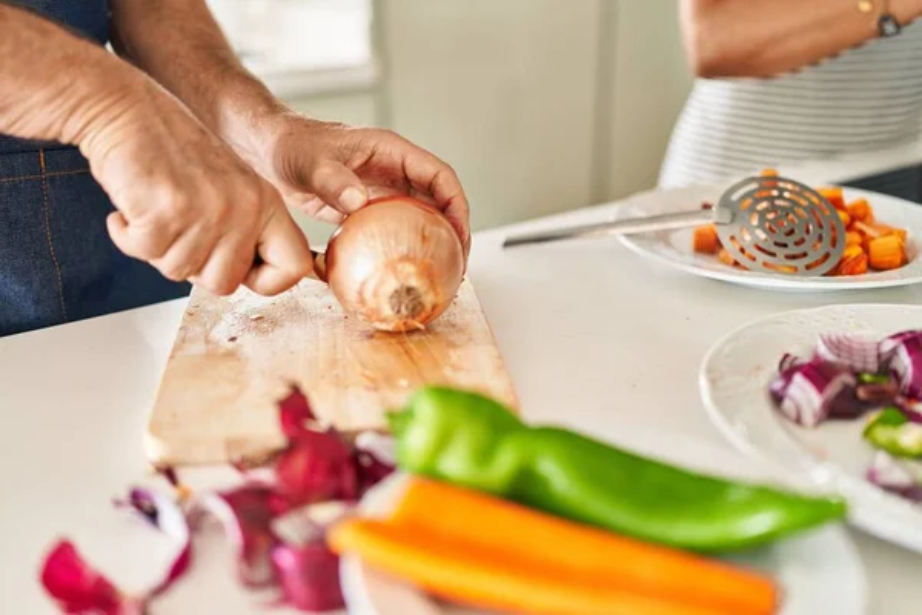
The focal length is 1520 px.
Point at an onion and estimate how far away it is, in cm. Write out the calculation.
Pixel: (395, 263)
Edge pixels: (326, 268), (464, 260)
Size in pixels = √((464 − 326)² + (268 − 260)²) = 138 px
True size ≈ 8.5 cm
Distance from the camera = focal length × true size ÷ size in pixels = 1520 × 8.5 ÷ 138 = 93.6 cm
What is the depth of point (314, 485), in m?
0.740
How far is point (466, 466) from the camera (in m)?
0.693
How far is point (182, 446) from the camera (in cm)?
83.1
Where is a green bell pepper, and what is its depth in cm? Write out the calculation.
Pixel: (590, 477)
Edge pixels: (391, 425), (842, 517)
Size in pixels = √((842 − 391)² + (517 − 425)²) = 460 px
True size ≈ 21.0 cm
Distance from the camera = focal length × true size ÷ size in pixels = 1520 × 21.0 ÷ 460 = 69.4 cm
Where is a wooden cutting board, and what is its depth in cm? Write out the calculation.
Pixel: (312, 359)
Edge pixels: (159, 392), (494, 340)
Size in pixels = √((494 − 159)² + (392 − 340)²) = 339 px
True size ≈ 20.4 cm
Distance from the camera = focal length × true size ÷ size in pixels = 1520 × 20.4 ÷ 339 = 91.5 cm
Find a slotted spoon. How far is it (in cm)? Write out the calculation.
Pixel: (746, 226)
Edge pixels: (506, 239), (844, 226)
Size in pixels = √((844 − 506)² + (239 − 226)²) = 338 px
True size ≈ 23.8 cm
Distance from the camera = focal length × true size ÷ size in pixels = 1520 × 23.8 ÷ 338 = 107.0 cm
